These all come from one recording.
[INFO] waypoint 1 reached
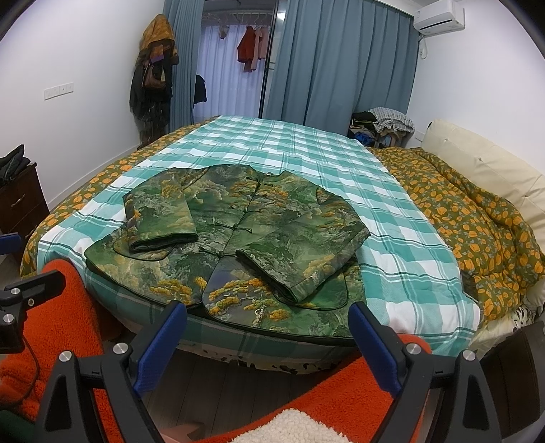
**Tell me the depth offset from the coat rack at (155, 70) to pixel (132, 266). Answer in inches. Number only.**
-57.2

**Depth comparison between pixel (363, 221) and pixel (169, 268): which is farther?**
pixel (363, 221)

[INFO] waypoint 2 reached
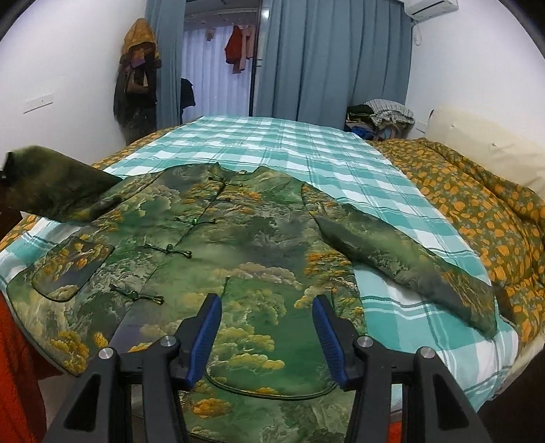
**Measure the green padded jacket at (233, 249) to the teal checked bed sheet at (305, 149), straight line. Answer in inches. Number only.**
31.9

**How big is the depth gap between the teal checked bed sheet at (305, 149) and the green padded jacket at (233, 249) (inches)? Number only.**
26.9

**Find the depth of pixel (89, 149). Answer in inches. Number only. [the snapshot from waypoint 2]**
63.9

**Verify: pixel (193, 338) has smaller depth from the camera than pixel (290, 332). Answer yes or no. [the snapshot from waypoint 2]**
yes

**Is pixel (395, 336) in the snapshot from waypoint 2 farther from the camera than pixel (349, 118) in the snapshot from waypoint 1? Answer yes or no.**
no

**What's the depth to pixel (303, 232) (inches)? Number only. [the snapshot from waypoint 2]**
14.4

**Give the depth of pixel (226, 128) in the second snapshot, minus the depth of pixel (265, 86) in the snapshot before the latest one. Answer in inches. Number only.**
-51.0

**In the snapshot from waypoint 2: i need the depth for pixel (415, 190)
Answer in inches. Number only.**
29.9

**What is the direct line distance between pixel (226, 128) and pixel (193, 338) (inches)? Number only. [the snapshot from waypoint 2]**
52.1

